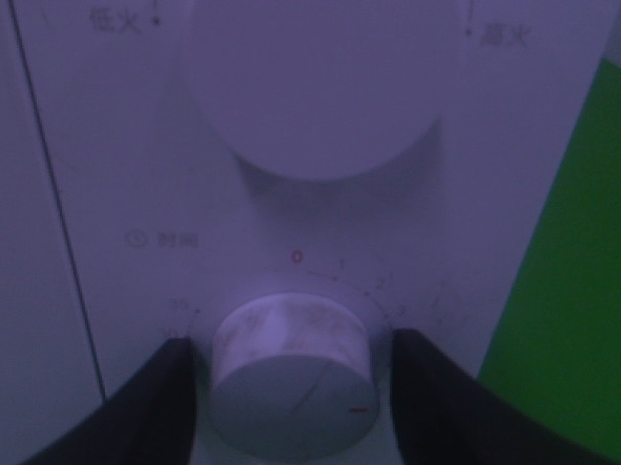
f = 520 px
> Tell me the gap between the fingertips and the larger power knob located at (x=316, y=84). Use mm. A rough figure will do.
approx 71 mm
